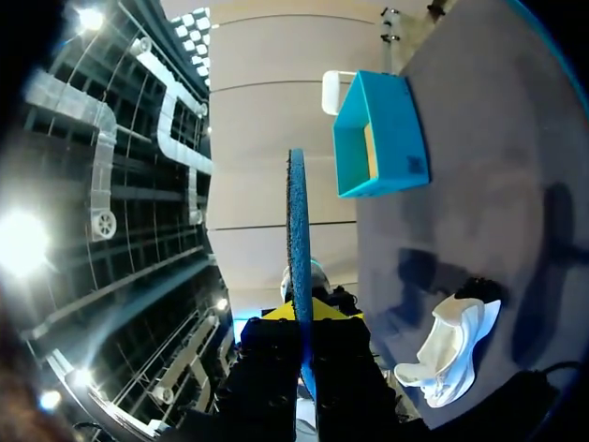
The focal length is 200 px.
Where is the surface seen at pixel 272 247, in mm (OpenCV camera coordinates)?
(-200, 245, 1803)

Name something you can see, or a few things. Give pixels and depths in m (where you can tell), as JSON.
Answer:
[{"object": "insole", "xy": [297, 230]}, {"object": "sneaker", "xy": [451, 342], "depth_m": 0.219}]

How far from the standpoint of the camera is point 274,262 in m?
1.898

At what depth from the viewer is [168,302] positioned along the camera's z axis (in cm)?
415.2

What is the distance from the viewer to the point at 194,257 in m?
5.770

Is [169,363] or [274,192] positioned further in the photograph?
[169,363]

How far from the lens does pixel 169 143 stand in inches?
161.18

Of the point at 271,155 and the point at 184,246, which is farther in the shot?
the point at 184,246

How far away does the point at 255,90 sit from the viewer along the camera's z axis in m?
1.597

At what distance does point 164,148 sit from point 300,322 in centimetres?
542.1

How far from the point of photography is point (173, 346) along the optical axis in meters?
3.893

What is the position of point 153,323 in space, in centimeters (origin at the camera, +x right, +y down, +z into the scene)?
(-353.3, 245.9, 343.1)

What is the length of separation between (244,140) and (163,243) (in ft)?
14.357

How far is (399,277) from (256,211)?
4.638 ft

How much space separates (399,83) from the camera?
36.6cm

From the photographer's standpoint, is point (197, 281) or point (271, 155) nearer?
point (271, 155)

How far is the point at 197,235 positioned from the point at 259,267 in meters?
5.027

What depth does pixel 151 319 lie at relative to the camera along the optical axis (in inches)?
133.70
